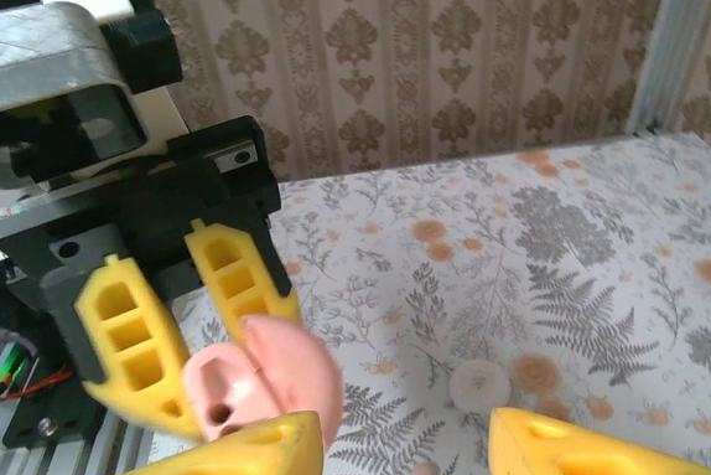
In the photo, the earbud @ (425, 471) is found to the right of the gripper.
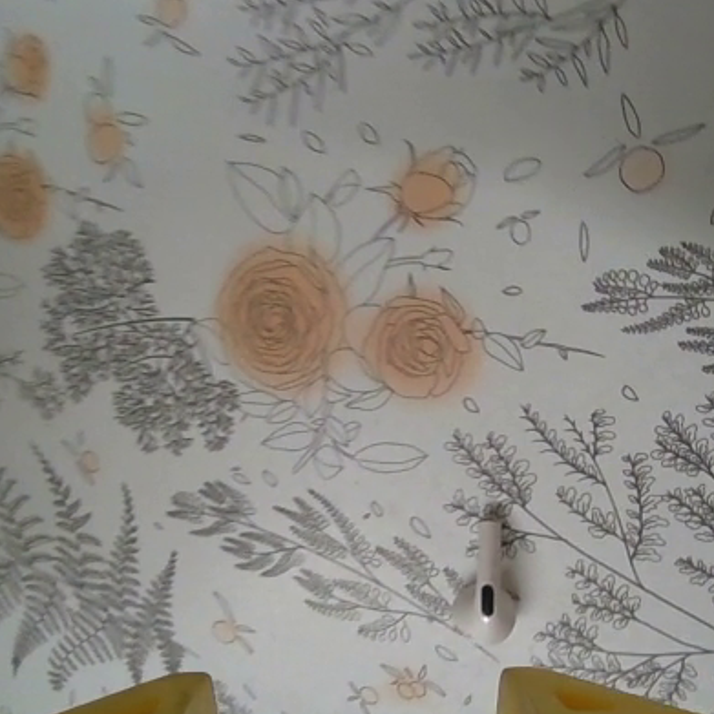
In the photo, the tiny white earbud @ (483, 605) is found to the right of the gripper.
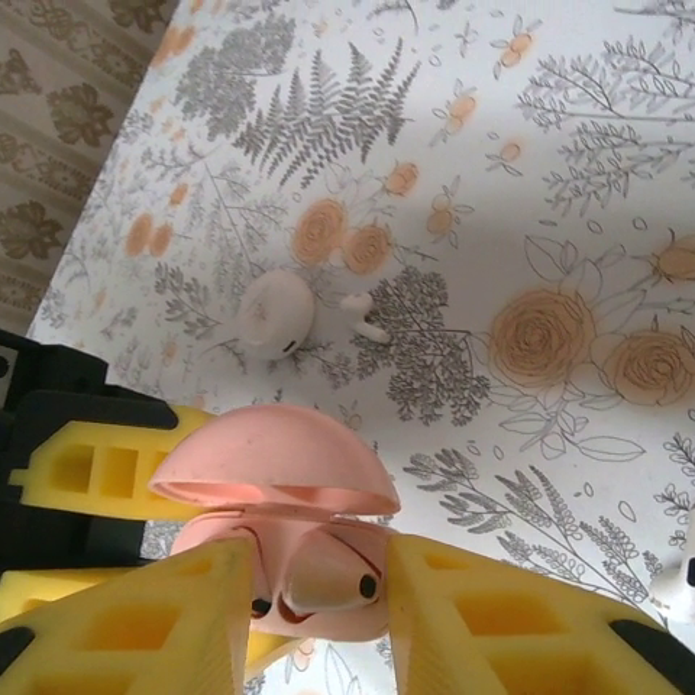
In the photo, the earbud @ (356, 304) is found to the right of the gripper.
